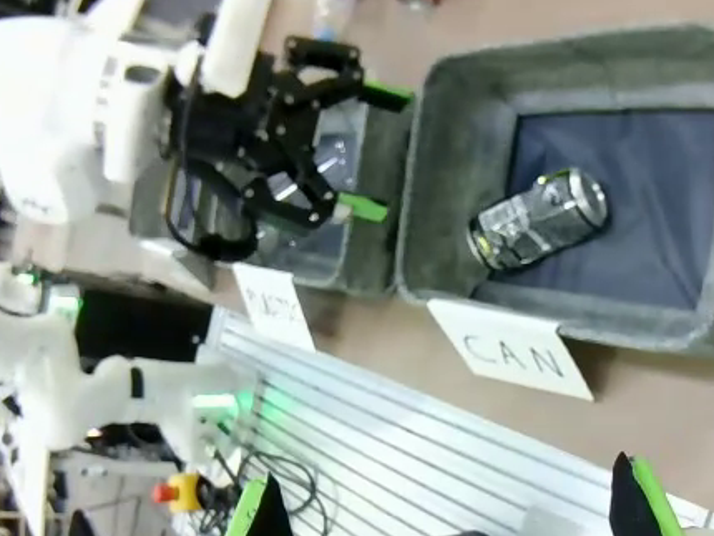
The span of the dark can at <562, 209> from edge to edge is 6 centimetres.
